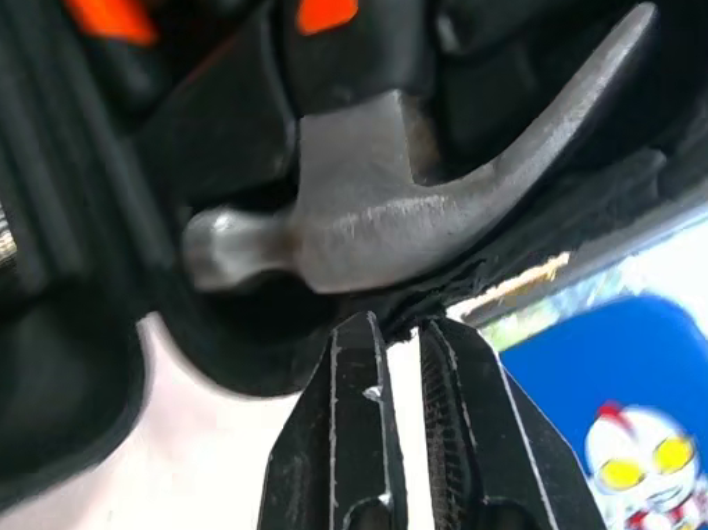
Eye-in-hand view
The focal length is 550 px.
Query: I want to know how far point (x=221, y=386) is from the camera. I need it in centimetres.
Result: 12.7
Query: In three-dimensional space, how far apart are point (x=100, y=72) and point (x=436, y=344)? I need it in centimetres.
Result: 11.7
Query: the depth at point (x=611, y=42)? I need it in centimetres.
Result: 8.9
